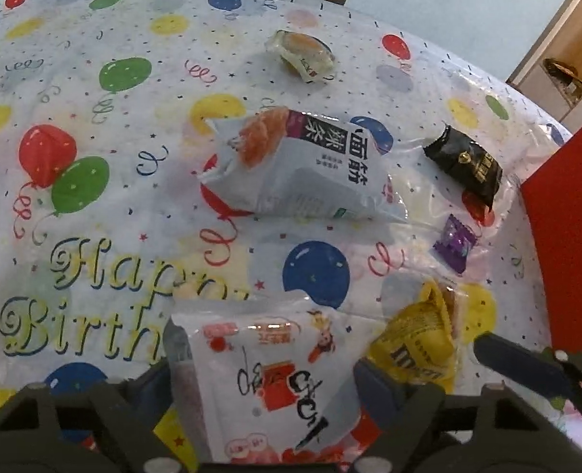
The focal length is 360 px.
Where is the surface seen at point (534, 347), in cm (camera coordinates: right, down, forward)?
(18.7, 7.7, 21.6)

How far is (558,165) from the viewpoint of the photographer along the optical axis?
263 mm

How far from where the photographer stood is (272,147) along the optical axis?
0.180 metres

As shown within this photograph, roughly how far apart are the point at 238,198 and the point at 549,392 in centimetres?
17.9

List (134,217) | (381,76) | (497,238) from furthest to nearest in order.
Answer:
(381,76) > (497,238) > (134,217)

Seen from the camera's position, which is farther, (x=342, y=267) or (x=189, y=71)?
(x=189, y=71)

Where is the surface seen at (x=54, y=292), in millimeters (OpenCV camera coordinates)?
(-120, 26, 152)

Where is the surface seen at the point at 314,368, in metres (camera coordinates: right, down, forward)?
(0.009, 0.050, 0.130)

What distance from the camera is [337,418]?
0.422 ft

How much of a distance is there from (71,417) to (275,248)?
0.142m

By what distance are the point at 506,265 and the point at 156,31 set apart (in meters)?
0.373

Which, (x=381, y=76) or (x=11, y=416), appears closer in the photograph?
(x=11, y=416)

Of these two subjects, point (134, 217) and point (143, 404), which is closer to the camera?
point (143, 404)

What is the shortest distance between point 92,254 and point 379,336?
6.23 inches

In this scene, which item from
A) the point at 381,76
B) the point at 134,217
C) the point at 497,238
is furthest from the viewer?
the point at 381,76

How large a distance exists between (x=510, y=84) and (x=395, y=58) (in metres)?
2.843

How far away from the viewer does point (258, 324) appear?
0.128 meters

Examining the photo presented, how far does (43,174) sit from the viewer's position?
0.581 feet

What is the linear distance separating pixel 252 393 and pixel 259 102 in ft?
0.706

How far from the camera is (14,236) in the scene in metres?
0.147

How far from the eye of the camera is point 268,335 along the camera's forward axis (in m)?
0.127

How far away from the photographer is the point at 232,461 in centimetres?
10.3

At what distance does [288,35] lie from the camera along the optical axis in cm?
27.5
